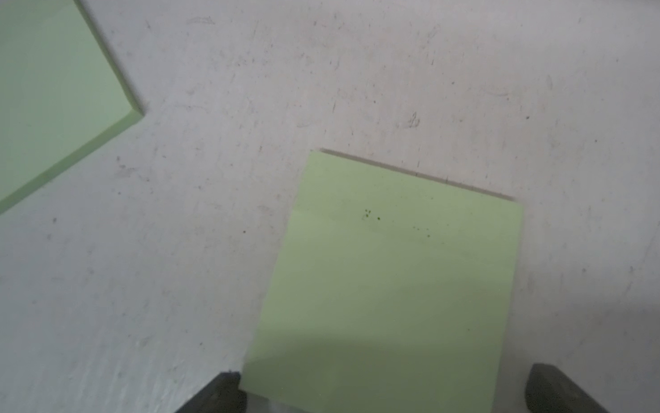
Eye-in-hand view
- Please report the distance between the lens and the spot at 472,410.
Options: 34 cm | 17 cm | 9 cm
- 9 cm
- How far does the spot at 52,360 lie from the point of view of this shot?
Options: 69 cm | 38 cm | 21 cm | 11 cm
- 11 cm
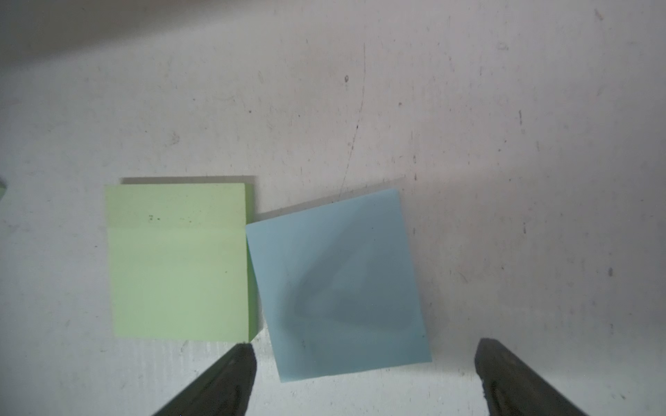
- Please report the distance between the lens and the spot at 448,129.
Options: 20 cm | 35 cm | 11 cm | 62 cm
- 11 cm
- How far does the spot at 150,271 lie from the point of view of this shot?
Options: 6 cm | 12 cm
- 12 cm
